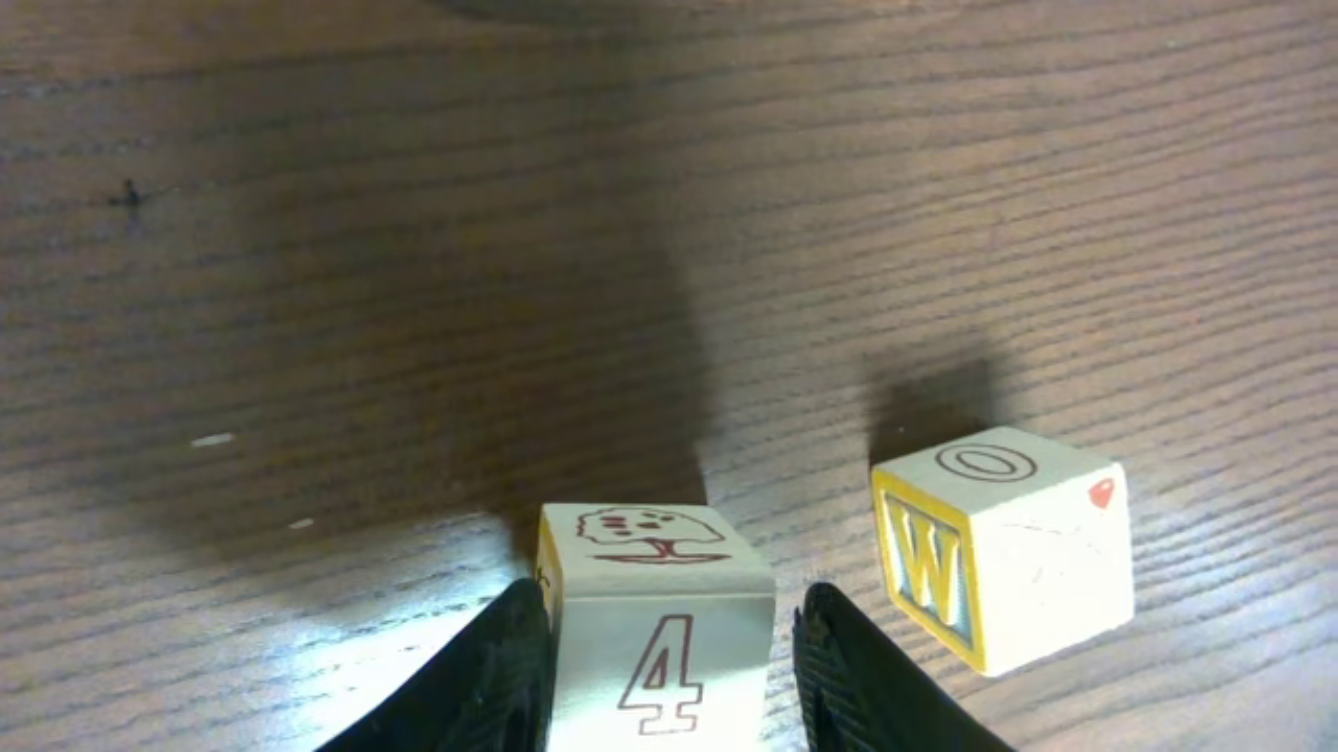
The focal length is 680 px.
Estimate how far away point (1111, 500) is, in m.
0.110
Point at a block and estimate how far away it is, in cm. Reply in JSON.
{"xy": [1000, 504], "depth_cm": 10.5}
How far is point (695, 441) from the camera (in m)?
0.120
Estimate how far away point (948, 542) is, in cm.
11.1
